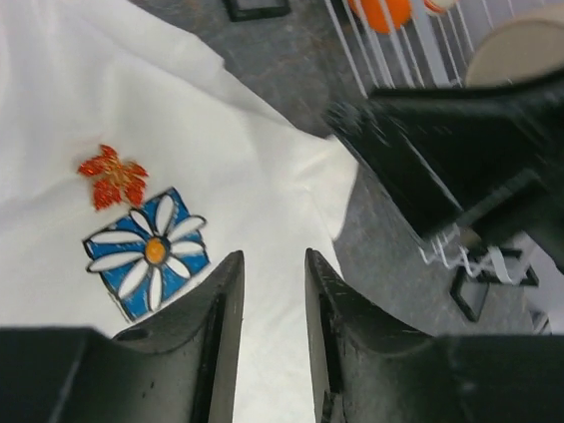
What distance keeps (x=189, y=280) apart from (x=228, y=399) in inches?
7.79

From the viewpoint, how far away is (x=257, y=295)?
0.331 m

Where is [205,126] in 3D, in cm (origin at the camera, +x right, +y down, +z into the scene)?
(-6.0, -6.7, 30.6)

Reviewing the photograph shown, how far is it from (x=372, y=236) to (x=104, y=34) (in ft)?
1.042

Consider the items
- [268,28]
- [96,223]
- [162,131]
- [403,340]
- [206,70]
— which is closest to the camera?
[403,340]

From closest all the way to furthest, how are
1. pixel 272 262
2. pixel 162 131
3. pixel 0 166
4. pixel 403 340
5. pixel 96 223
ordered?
pixel 403 340
pixel 0 166
pixel 96 223
pixel 162 131
pixel 272 262

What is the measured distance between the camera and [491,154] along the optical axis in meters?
0.160

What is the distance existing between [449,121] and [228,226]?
0.198m

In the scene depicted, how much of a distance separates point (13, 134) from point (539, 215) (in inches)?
11.09

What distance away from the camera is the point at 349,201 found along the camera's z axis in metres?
0.416

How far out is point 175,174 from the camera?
0.959ft

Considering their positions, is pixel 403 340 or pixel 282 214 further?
pixel 282 214

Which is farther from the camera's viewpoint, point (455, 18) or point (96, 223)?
point (455, 18)

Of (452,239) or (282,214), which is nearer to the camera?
(282,214)

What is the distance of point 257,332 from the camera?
328mm

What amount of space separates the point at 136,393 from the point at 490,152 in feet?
0.526

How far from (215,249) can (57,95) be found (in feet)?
0.500

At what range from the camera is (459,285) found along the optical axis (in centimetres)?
52.7

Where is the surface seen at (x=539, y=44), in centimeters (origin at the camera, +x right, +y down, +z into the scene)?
(28.6, -18.6, 43.3)

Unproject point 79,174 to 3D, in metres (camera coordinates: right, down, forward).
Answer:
(-0.132, -0.024, 0.252)

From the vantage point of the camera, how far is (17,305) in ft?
0.742

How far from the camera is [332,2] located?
42.5 cm

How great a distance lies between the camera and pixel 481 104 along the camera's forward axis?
155mm
